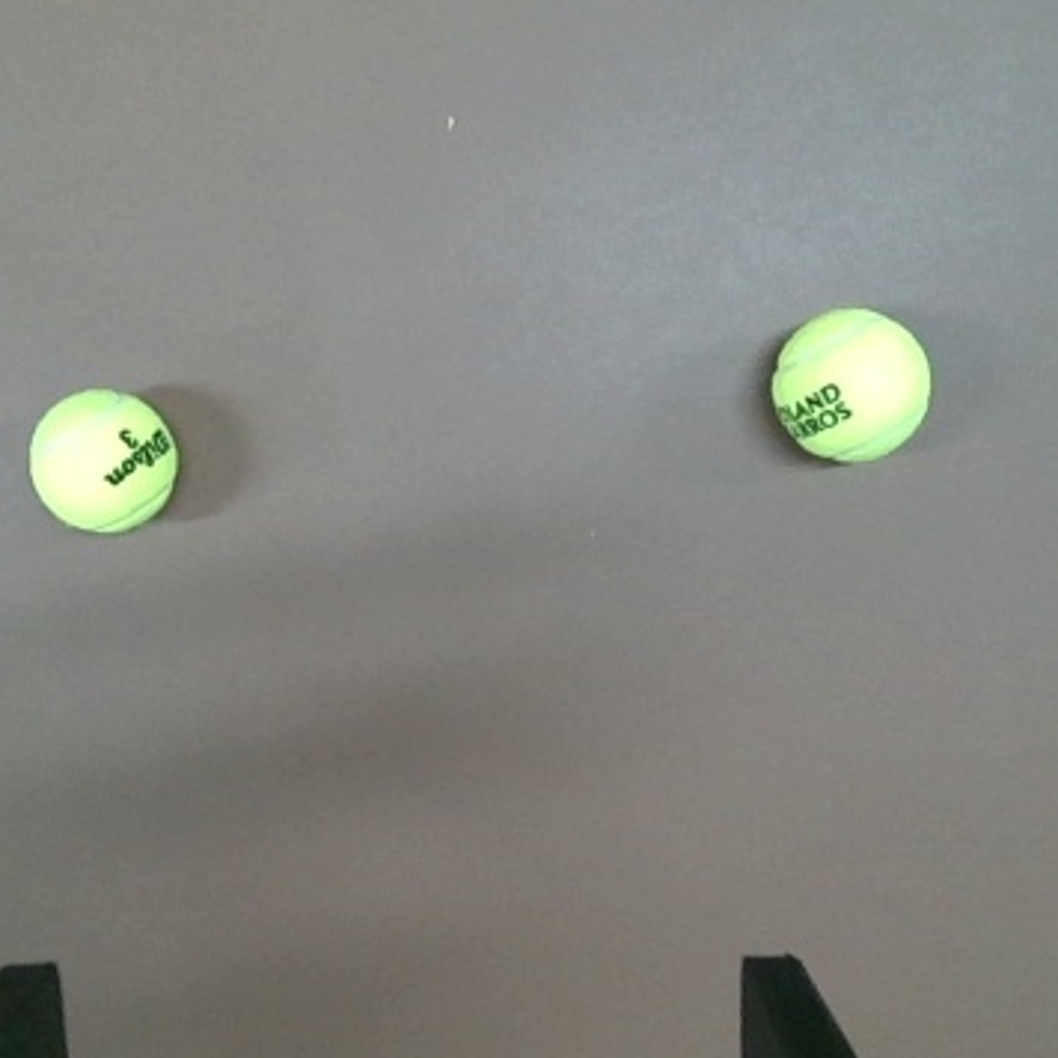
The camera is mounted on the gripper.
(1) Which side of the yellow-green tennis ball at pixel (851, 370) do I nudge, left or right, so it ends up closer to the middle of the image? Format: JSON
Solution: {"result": "right"}
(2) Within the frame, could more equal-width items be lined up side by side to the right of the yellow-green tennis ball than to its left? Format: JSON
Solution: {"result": "no"}
